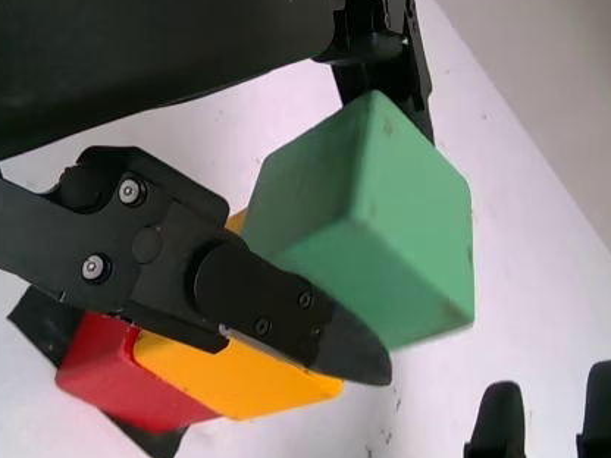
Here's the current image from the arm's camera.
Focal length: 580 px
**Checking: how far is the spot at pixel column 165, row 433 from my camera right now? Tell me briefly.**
23.3cm, roughly.

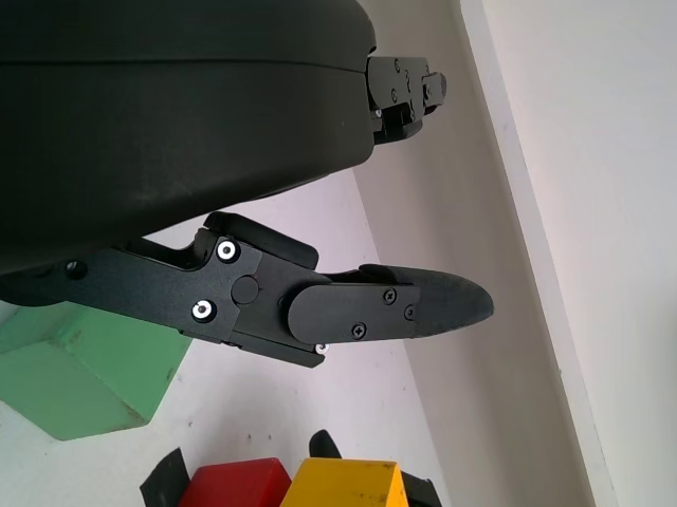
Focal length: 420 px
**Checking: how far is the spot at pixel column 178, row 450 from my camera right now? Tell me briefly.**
20.8cm, roughly.

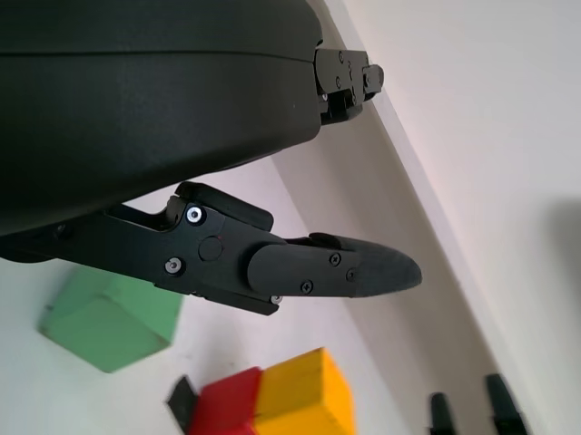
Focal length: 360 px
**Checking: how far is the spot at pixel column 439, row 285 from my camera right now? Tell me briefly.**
71.0cm, roughly.

